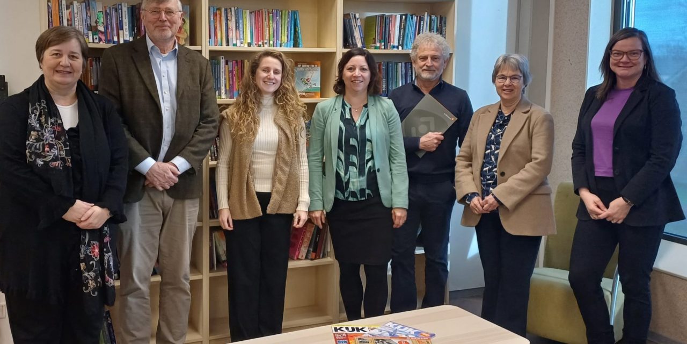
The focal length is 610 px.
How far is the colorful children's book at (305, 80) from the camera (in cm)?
349.4
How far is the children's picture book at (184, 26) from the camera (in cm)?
321.1
